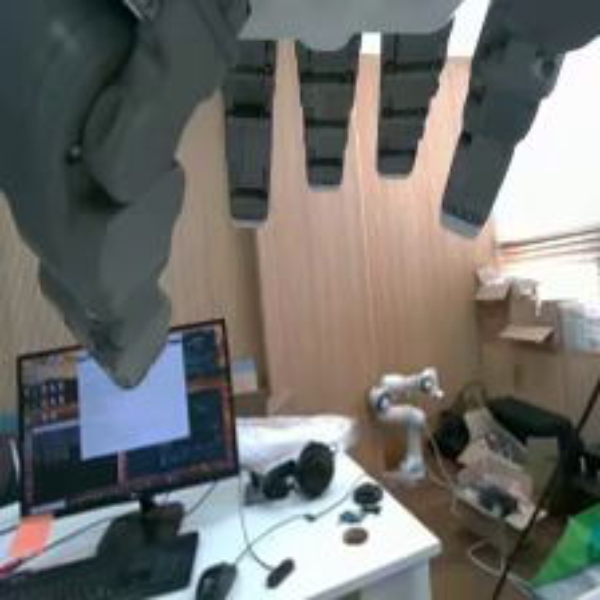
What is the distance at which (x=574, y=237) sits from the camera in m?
2.583

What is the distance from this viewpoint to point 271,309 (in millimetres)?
2522

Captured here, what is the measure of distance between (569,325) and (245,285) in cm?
220.4

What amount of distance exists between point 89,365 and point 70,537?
1.167ft

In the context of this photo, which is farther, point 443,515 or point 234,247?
point 234,247

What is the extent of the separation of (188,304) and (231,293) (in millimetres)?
301

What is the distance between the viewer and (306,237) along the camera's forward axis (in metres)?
2.615

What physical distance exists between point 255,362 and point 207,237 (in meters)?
0.758

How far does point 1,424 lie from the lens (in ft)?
6.751

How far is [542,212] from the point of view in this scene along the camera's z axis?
9.316 feet

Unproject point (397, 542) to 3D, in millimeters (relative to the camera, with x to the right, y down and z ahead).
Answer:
(199, 389, 773)

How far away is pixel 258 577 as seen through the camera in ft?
2.434

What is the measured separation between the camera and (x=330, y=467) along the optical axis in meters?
0.992

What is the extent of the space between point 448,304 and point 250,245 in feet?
5.443

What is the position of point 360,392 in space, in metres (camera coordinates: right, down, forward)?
(0.415, 0.520, 2.707)

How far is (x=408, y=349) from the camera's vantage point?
2.880 metres

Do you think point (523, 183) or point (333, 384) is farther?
point (523, 183)

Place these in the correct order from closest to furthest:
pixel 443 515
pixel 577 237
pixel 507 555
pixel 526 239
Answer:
pixel 507 555 → pixel 443 515 → pixel 577 237 → pixel 526 239

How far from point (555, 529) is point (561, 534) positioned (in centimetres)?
4.3

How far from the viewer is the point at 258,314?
2690 millimetres

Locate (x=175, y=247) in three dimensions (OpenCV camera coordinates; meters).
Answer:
(-0.891, -0.267, 2.542)

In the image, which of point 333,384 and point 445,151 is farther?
point 445,151

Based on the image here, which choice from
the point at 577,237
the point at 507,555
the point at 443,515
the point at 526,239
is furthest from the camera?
the point at 526,239
